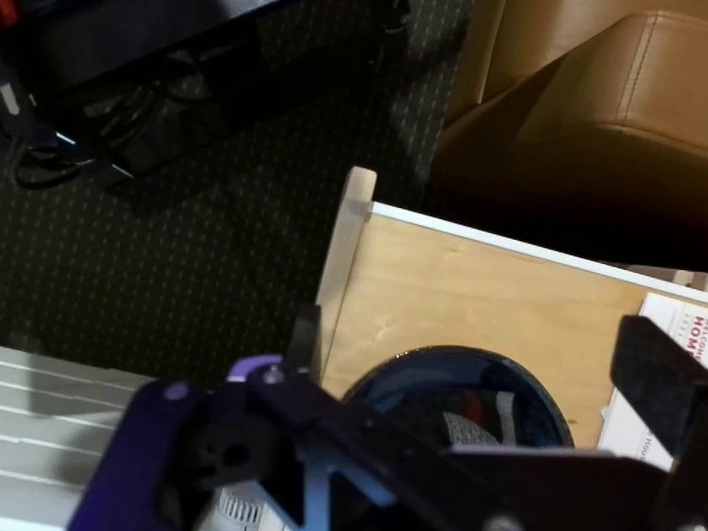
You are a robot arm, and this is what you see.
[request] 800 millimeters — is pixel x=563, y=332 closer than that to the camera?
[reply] yep
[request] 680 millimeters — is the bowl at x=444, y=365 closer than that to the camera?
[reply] yep
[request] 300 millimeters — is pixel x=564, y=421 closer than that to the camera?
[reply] nope
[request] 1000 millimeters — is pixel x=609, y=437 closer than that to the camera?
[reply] yep
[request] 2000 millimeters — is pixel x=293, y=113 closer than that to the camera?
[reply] yep
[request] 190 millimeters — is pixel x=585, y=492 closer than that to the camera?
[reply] yep
